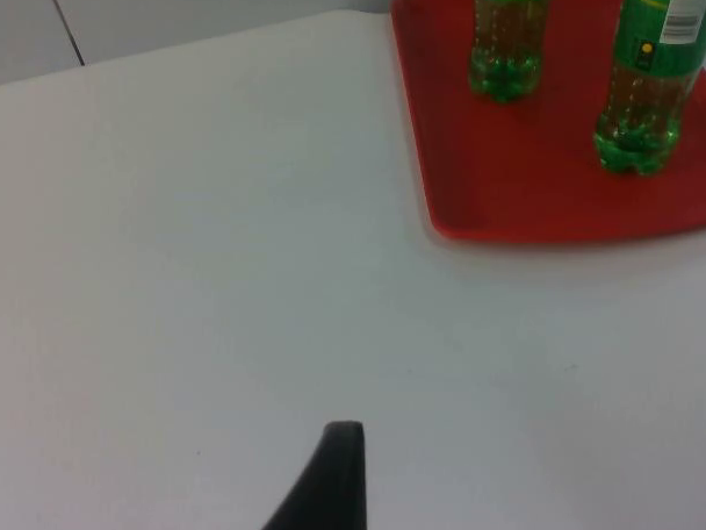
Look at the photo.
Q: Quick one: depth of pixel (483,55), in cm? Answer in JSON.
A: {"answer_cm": 60.5}
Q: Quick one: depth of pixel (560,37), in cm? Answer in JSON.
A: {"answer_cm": 68.2}
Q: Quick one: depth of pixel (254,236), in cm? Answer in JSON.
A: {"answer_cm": 54.6}
